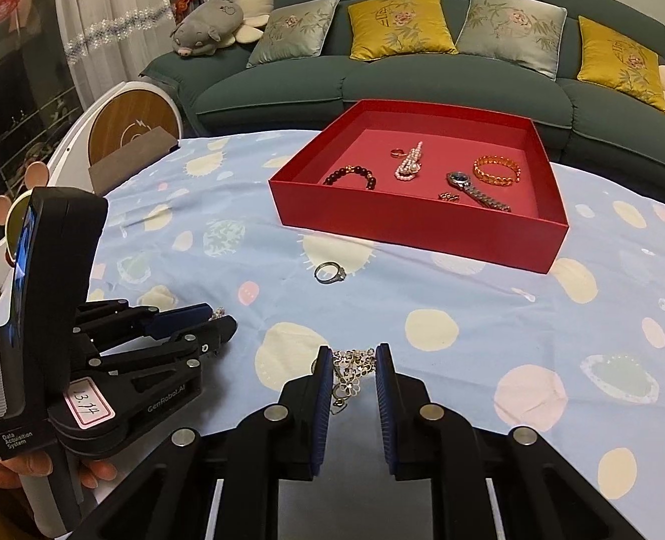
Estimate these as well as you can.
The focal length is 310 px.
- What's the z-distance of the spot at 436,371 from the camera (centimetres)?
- 16.5cm.
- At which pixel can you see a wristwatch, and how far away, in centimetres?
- 466,186, 28.0cm
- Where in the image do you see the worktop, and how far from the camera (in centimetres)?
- 503,329, 17.4cm
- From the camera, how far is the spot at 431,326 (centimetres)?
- 18.7cm.
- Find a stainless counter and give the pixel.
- Not in the image.
